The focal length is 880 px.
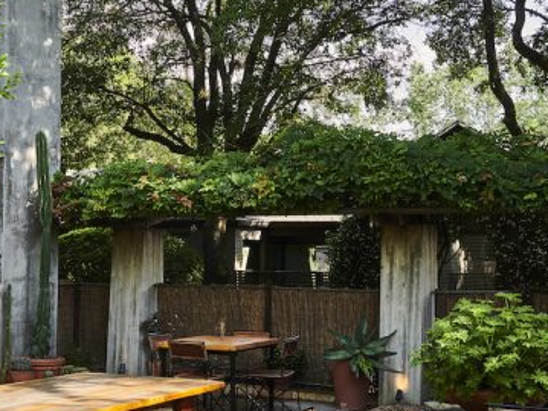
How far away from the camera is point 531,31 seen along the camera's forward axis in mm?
16758

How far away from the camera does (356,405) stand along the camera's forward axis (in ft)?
40.4

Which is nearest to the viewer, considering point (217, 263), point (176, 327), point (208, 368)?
point (208, 368)

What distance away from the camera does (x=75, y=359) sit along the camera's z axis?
14.4m

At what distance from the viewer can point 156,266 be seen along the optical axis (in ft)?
47.1

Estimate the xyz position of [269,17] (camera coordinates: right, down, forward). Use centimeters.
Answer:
(-9, -327, 1551)

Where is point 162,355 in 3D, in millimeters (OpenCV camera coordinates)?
(-1569, 2107, 12322)

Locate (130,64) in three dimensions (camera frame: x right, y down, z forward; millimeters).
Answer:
(-3157, -3084, 19272)

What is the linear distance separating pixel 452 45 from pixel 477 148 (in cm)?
591

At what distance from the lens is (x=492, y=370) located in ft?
31.2

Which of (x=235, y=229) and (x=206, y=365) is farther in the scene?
(x=235, y=229)

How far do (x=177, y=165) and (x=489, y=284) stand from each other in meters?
11.2

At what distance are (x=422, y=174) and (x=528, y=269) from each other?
26.2 ft

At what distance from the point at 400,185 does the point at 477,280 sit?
11742mm

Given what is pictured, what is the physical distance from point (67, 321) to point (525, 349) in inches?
351

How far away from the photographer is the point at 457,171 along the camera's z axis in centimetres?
1147

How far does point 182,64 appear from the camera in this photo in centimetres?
1957

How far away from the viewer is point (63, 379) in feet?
22.4

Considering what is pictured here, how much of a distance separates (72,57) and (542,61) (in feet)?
31.1

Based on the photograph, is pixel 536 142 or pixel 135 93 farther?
pixel 135 93

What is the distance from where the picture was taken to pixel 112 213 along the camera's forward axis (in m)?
13.4

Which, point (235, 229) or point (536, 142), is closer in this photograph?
point (536, 142)

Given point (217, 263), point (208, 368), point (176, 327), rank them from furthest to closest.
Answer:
point (217, 263) > point (176, 327) > point (208, 368)
